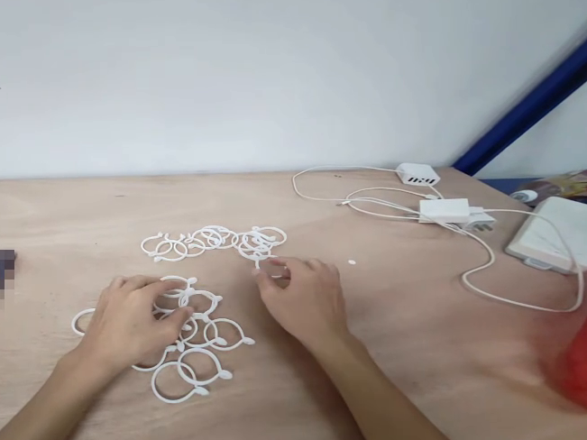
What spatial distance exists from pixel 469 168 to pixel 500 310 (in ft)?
1.565

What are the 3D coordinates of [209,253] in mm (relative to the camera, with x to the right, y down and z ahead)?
(-112, 63, 392)

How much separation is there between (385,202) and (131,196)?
1.519ft

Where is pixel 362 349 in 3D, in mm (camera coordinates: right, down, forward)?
(58, 157, 298)

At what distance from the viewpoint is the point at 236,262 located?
0.397 metres

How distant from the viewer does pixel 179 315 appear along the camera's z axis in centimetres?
25.2

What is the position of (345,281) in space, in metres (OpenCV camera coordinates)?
(0.062, 0.109, 0.430)

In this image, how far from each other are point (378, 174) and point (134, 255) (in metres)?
0.568

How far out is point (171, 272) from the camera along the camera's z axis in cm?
34.2

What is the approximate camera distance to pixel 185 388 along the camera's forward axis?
0.230 meters

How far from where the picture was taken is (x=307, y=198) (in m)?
0.591

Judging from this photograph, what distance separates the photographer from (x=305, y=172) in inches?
26.83

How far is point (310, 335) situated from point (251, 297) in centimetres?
9.7

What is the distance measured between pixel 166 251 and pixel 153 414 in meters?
0.241

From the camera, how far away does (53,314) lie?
0.775 ft

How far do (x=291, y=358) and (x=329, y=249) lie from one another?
8.75 inches

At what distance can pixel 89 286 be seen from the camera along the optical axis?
281 mm

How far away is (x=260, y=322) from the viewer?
0.329m
